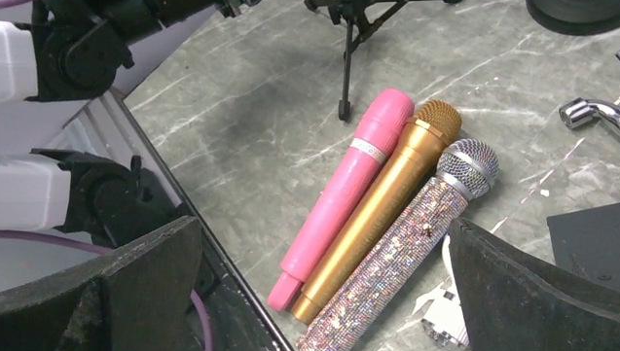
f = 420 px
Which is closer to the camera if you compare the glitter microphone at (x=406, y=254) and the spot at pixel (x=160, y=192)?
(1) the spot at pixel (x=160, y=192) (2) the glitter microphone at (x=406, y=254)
(2) the glitter microphone at (x=406, y=254)
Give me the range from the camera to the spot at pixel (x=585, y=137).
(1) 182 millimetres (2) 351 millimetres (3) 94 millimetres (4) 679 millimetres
(2) 351 millimetres
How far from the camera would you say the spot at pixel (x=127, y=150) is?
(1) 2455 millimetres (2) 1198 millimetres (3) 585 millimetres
(3) 585 millimetres
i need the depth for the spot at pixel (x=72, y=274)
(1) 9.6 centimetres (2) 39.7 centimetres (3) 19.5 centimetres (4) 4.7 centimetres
(1) 9.6 centimetres
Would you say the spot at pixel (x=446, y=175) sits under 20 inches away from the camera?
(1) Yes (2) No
(1) Yes
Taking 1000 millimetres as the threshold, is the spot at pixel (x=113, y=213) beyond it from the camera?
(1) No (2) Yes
(1) No
